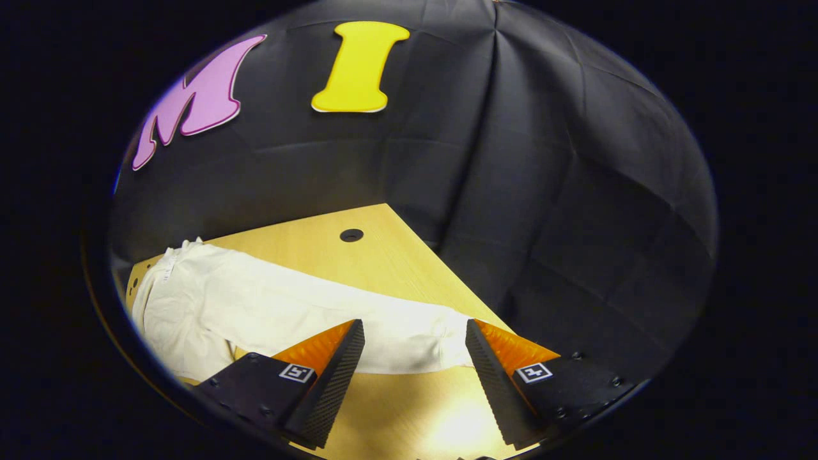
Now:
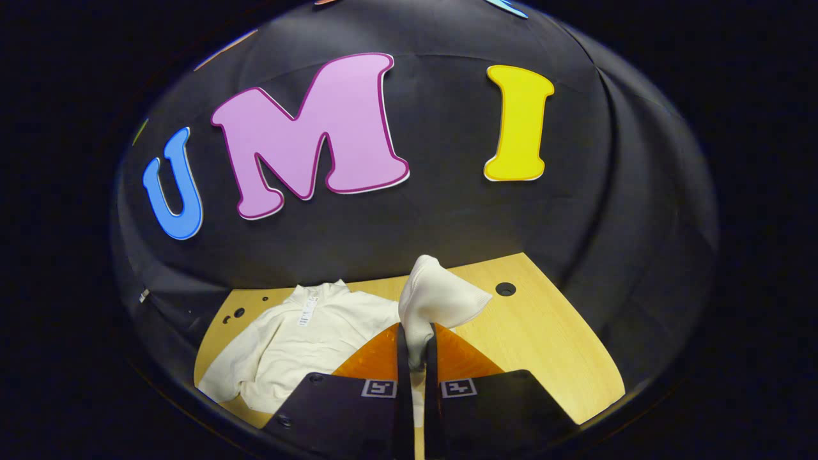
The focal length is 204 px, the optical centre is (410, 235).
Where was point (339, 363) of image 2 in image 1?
[178, 313]
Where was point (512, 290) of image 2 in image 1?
[359, 236]
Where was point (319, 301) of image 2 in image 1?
[178, 258]
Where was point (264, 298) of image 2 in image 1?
[148, 265]
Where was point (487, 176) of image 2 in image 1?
[315, 107]
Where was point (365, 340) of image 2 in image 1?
[197, 289]
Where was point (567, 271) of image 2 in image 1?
[443, 225]
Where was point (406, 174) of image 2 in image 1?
[236, 111]
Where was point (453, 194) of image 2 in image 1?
[279, 128]
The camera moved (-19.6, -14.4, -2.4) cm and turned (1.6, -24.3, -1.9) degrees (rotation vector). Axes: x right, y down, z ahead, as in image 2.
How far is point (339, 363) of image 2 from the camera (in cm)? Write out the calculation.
In image 1: (178, 313)
Lens distortion: too large to triangulate
Estimated depth ≈ 32.9 cm
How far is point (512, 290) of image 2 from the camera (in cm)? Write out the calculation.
In image 1: (359, 236)
Lens distortion: too large to triangulate
Estimated depth ≈ 45.8 cm
